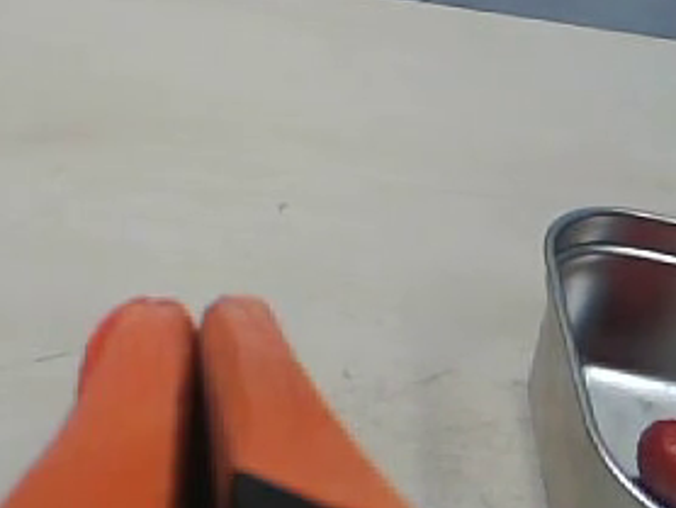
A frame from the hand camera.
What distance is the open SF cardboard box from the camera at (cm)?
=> can't see any open SF cardboard box
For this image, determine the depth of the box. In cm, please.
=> 36.8cm
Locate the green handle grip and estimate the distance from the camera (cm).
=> no green handle grip visible
